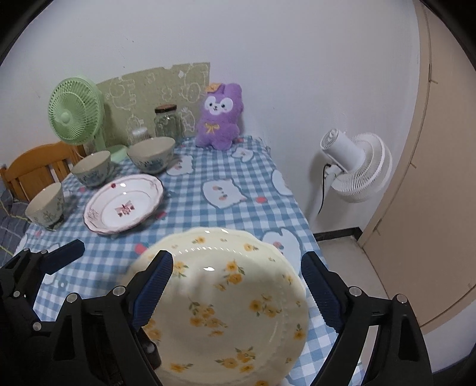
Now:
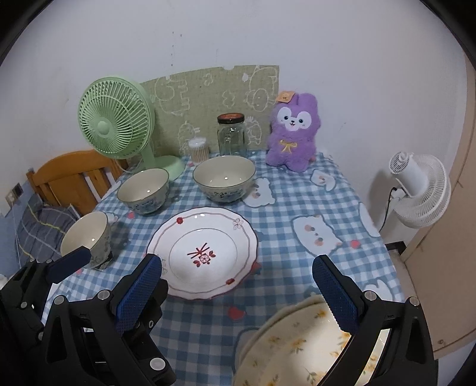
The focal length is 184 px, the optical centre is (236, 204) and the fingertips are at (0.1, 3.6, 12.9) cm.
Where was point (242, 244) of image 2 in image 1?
[153, 197]
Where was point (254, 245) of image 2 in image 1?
[160, 195]
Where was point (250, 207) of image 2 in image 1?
[170, 175]
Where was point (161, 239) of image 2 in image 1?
[97, 199]
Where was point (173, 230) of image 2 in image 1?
[107, 193]
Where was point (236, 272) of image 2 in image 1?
[143, 215]
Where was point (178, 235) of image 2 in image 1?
[111, 197]
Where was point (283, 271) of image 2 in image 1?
[184, 218]
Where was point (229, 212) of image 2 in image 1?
[149, 176]
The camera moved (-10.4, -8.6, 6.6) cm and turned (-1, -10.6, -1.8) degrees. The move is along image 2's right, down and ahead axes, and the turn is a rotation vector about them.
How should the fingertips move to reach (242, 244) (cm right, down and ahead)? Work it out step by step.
In image 1: (153, 197)
Lens distortion: too large to triangulate
Depth ~ 28.4 cm
Right of the camera ~ 0.9 cm
Down from the camera ~ 6.4 cm
Offset = (right, down, depth) - fingertips = (0.9, 6.4, 28.4) - (0.1, 3.6, 12.9) = (0.8, 2.8, 15.5) cm
Is that point where the fingertips would close? no
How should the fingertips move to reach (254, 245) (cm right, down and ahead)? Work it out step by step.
In image 1: (160, 195)
Lens distortion: too large to triangulate
Depth ~ 26.7 cm
Right of the camera ~ 2.6 cm
Down from the camera ~ 6.1 cm
Offset = (right, down, depth) - fingertips = (2.6, 6.1, 26.7) - (0.1, 3.6, 12.9) = (2.5, 2.5, 13.8) cm
Is that point where the fingertips would close? no
